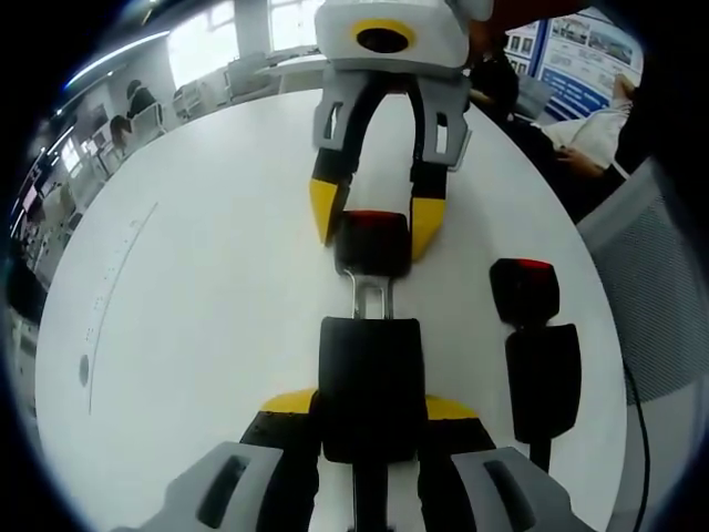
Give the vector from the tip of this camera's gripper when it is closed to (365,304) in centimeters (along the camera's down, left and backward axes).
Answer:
(-4.7, 0.3, -3.9)

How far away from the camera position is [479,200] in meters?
0.214

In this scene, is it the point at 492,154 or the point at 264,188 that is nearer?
the point at 264,188

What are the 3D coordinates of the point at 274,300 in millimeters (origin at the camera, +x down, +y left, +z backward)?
(10, 62, -155)

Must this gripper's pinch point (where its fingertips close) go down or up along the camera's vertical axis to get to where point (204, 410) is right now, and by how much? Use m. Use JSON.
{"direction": "down", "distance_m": 0.024}

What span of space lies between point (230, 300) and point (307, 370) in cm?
7.9

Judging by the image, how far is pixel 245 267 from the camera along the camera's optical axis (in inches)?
6.63

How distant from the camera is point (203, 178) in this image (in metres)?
0.239

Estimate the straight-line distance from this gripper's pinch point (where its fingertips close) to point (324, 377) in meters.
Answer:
0.031

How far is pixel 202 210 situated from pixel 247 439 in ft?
0.798

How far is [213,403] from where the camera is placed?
117 mm

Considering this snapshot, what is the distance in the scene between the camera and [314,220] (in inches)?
7.57

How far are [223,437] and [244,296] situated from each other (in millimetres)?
101

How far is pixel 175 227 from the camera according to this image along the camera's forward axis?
0.195 metres

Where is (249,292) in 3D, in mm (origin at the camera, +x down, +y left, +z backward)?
(4, 84, -158)

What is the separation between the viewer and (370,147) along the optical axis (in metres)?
0.259

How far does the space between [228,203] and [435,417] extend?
0.842ft

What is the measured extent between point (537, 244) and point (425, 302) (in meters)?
0.147

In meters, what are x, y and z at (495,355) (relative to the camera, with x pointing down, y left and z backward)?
(0.046, -0.089, -0.137)

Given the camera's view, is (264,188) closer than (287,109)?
Yes

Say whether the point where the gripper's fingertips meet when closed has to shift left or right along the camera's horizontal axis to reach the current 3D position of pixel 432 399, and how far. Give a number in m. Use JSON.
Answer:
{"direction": "right", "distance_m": 0.029}

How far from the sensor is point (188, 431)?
104 millimetres

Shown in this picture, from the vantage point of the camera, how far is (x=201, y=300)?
0.153 m

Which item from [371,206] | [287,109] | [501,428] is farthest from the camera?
[287,109]

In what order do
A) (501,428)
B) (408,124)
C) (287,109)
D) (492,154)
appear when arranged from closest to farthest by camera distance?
(501,428)
(492,154)
(408,124)
(287,109)

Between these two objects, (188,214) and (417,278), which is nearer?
(417,278)

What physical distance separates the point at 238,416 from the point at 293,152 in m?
0.290
